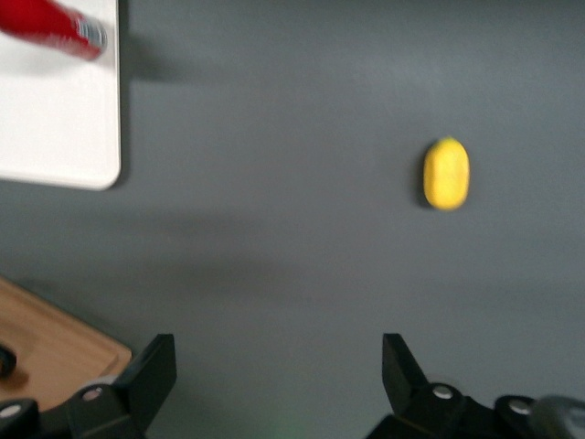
depth of pixel column 118, row 43
[centimeters] Format: JSON
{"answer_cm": 43.3}

what depth is pixel column 268, row 208 at
[centimeters] Format: JSON
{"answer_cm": 48.2}

Pixel column 150, row 414 or pixel column 510, row 322, which one's closer? Format: JSON
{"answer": "pixel column 150, row 414"}

